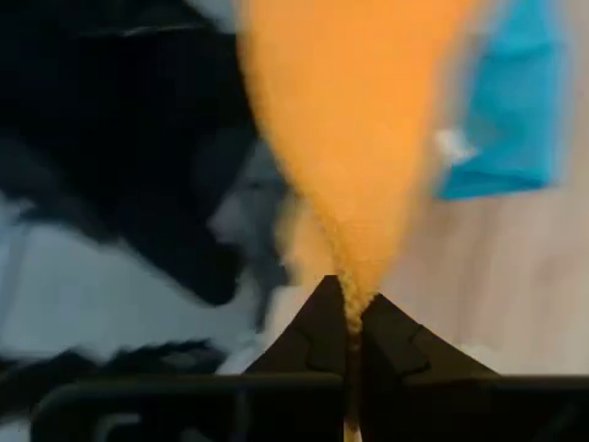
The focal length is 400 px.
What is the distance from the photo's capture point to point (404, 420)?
59 mm

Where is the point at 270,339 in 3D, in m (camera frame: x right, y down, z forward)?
(-0.025, 0.125, 0.422)

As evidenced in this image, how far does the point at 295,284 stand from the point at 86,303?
110.9cm

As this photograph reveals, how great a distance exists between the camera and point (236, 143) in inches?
34.95

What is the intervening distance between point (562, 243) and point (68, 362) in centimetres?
55.8

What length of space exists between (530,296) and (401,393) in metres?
0.333

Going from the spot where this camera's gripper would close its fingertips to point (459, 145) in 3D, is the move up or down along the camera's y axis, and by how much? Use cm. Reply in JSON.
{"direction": "up", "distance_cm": 8.8}

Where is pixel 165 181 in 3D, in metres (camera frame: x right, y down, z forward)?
(-0.257, -0.079, 0.804)

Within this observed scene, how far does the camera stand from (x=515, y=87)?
348mm

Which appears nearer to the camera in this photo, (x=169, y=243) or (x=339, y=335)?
(x=339, y=335)

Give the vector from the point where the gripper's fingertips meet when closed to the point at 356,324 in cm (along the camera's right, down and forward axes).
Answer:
(-0.2, 0.2, -2.5)

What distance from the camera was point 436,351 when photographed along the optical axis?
64 millimetres

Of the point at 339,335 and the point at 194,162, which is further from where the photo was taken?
the point at 194,162

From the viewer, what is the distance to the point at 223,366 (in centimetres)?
46.2

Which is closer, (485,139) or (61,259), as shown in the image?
(485,139)

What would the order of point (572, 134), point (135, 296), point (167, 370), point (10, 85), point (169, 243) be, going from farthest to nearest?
point (135, 296) → point (169, 243) → point (10, 85) → point (167, 370) → point (572, 134)

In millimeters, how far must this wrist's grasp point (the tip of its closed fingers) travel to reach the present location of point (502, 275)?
292

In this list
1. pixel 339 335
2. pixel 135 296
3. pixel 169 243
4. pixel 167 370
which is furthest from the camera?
pixel 135 296

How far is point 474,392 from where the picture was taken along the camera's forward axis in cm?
3.9

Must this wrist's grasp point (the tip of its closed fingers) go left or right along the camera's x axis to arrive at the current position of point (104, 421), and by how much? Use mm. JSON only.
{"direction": "left", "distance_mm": 33}

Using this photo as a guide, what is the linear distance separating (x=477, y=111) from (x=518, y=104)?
34mm

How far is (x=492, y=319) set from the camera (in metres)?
0.342

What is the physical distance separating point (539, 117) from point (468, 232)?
0.117 metres

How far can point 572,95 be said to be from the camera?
1.114 feet

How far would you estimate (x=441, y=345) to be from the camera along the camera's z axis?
0.066 meters

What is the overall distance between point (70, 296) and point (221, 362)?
105.2 cm

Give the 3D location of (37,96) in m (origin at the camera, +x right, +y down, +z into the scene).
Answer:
(-0.408, -0.198, 0.647)
